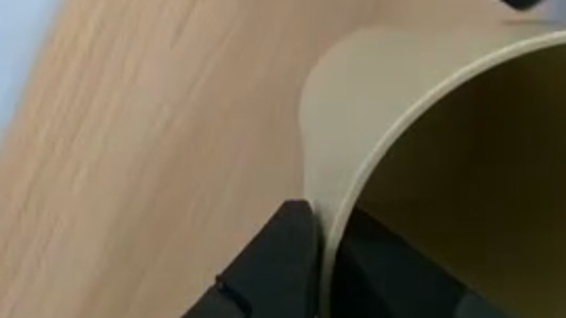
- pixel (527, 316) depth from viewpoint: 149 mm
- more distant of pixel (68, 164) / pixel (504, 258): pixel (68, 164)
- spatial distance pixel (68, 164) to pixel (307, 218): 203 mm
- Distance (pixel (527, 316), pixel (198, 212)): 160 mm
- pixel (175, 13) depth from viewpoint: 297 mm
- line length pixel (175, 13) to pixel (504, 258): 189 mm
